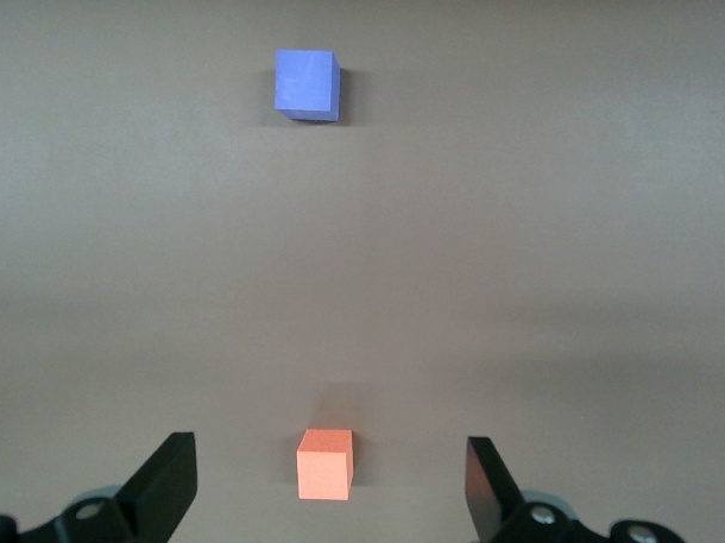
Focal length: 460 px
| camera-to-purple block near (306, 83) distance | 0.481 m |
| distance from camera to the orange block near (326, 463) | 0.551 m |
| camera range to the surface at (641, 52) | 0.506 m |
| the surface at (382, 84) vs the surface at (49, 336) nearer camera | The surface at (382, 84) |
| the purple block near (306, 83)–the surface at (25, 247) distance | 0.434 m |
